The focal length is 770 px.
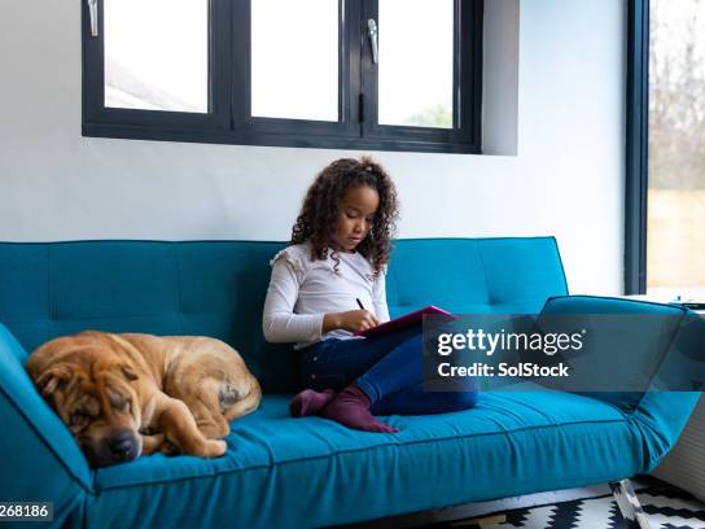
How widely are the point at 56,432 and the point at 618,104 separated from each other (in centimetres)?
274

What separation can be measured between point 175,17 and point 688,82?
2104mm

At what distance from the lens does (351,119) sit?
296 cm

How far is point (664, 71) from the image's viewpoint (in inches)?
130

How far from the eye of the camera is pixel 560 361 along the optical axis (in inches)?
91.1

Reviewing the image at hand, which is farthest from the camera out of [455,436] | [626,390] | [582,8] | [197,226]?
[582,8]

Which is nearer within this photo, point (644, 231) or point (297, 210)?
point (297, 210)

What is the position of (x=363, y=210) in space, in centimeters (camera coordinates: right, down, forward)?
(3, -16, 230)

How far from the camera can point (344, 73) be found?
2.95m

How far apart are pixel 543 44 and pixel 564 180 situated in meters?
0.56

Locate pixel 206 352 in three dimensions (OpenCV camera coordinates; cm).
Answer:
(-37, 22, 197)

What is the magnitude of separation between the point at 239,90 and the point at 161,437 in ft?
4.84

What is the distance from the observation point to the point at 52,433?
138 centimetres

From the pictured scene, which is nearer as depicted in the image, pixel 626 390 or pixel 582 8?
pixel 626 390

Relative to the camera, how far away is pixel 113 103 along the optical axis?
8.36 feet

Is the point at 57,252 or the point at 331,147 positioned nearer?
the point at 57,252

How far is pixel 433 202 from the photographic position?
2924mm

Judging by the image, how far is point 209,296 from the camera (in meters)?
2.20

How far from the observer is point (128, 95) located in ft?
8.48

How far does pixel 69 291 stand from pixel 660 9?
8.74 ft

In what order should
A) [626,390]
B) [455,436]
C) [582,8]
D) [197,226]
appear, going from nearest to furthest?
1. [455,436]
2. [626,390]
3. [197,226]
4. [582,8]

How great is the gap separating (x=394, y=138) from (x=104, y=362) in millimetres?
1770

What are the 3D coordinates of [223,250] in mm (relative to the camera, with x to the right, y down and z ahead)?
(-377, -40, 2263)
